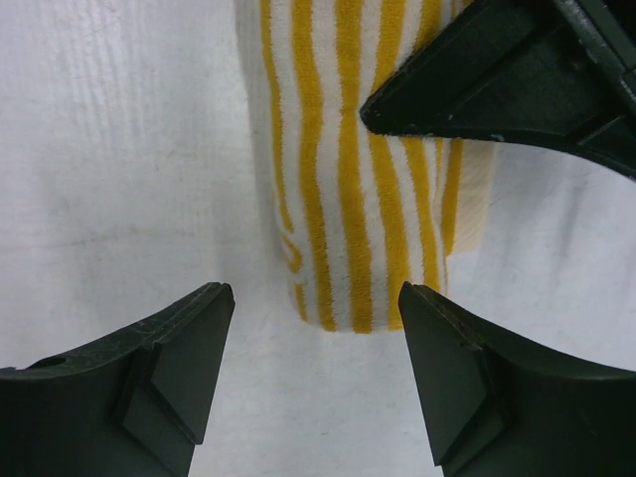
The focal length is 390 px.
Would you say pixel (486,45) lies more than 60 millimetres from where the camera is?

Yes

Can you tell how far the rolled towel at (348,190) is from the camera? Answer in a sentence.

The rolled towel at (348,190) sits about 172 millimetres away.

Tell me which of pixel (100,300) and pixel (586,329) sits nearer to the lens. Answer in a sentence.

Pixel (100,300) is in front.

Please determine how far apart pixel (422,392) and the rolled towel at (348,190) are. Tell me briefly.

approx 87 millimetres

